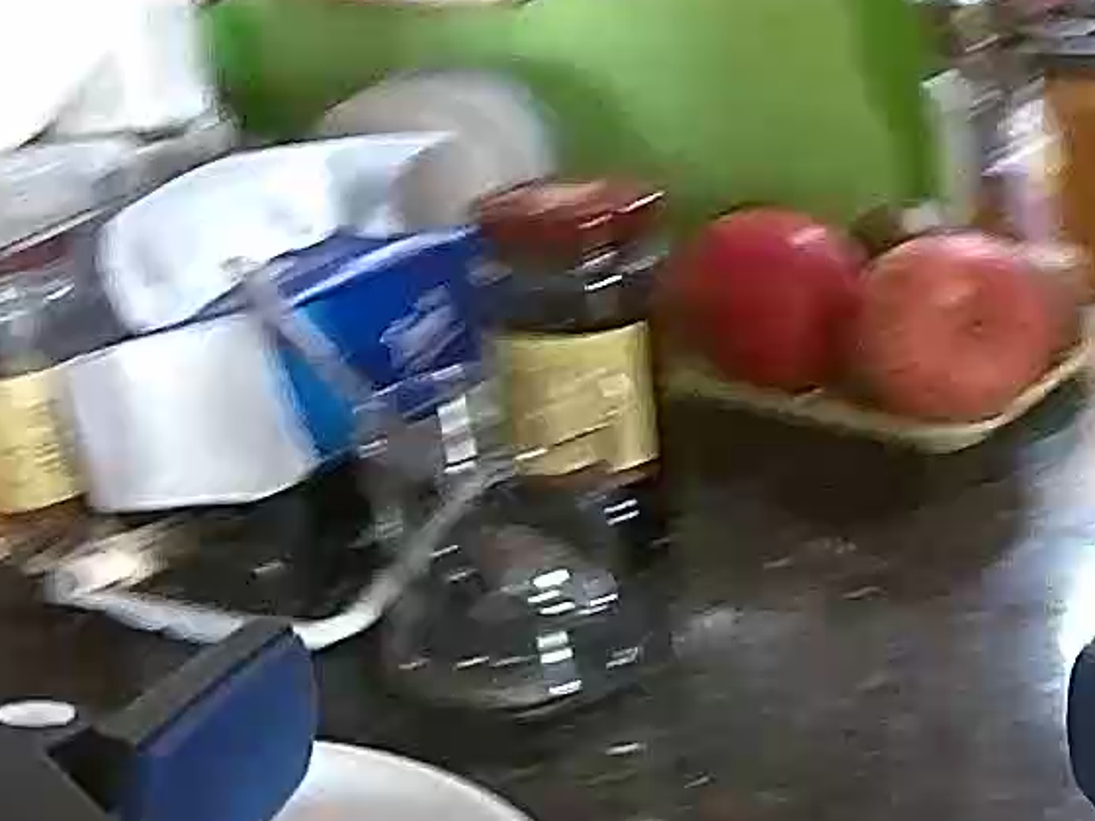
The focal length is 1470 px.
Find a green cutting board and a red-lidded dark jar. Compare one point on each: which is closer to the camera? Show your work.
Green cutting board: pixel (706, 77), depth ≈ 75.8 cm
Red-lidded dark jar: pixel (575, 253), depth ≈ 48.1 cm
Depths: 48.1 < 75.8
Closer to the camera: red-lidded dark jar
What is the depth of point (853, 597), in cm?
48.4
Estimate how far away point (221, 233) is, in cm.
49.9
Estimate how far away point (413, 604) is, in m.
0.437
